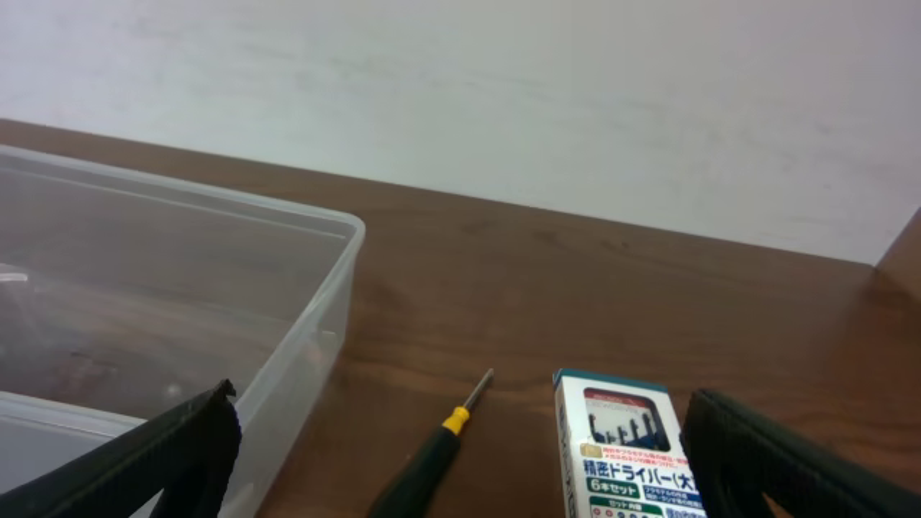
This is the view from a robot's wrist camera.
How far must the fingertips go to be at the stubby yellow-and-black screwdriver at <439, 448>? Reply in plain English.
The separation between the fingertips and the stubby yellow-and-black screwdriver at <439, 448> measures 19.7 cm.
